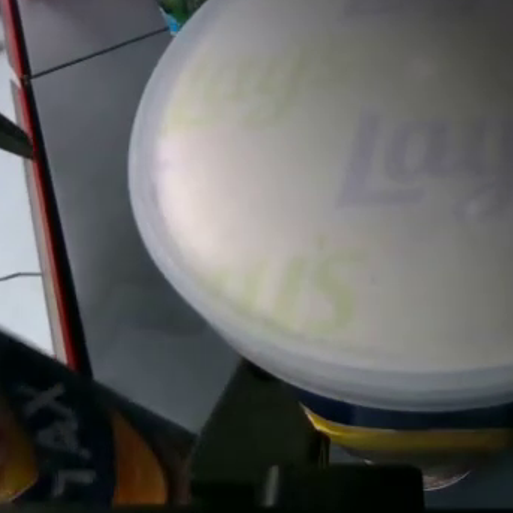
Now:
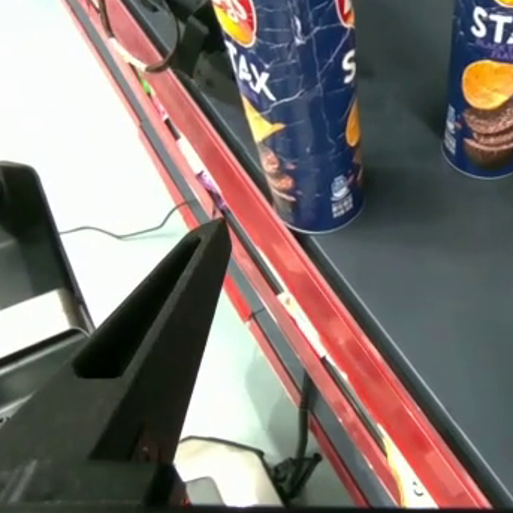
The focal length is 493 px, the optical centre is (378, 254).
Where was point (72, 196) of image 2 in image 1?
hidden
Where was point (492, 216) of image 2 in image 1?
out of view
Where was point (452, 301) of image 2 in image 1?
out of view
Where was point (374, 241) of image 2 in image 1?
out of view
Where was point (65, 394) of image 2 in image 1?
on the gripper
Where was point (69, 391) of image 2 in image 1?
on the gripper
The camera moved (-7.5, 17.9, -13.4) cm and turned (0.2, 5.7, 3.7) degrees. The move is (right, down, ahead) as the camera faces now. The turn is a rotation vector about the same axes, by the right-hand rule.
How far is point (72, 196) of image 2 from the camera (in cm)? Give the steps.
Match in image 1: hidden, so can't triangulate
Depth by eye ≈ 145.1 cm
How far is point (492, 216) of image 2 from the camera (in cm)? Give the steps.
Match in image 1: out of view, so can't triangulate
Depth by eye ≈ 32.9 cm
